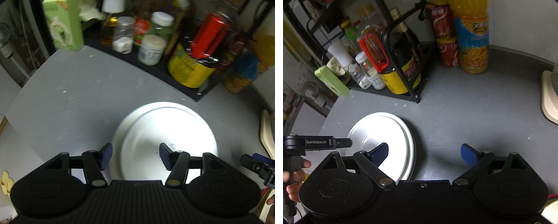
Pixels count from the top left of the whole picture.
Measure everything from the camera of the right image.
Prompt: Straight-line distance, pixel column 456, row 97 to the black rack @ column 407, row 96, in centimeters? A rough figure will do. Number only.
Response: 13

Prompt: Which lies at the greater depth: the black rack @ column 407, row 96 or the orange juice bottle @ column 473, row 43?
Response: black rack

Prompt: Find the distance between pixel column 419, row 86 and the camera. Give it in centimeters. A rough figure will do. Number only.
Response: 34

